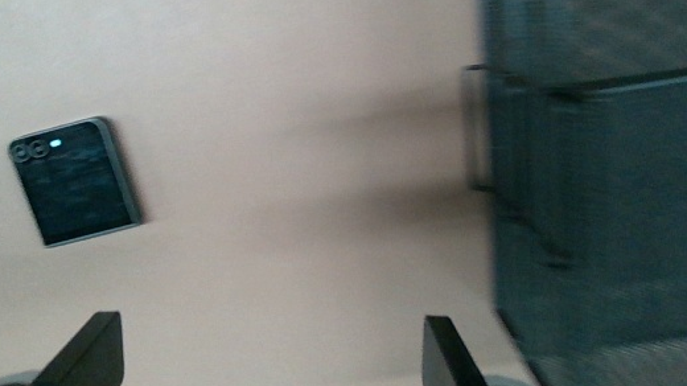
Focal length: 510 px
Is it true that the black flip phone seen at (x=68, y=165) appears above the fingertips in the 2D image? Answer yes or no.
Yes
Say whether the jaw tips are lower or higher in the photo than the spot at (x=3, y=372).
Higher
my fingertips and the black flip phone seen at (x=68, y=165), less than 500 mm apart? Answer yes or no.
Yes
